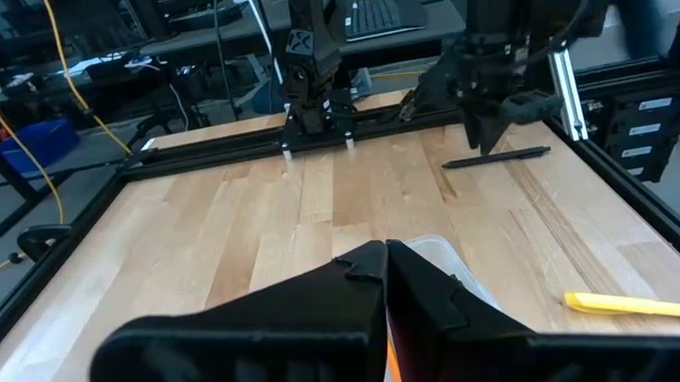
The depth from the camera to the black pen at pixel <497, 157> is 49 centimetres.
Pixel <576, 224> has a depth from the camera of 38 centimetres.
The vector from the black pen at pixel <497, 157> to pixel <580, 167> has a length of 10 centimetres.
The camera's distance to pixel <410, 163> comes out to 53 centimetres.
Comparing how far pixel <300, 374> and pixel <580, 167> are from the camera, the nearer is pixel <300, 374>.
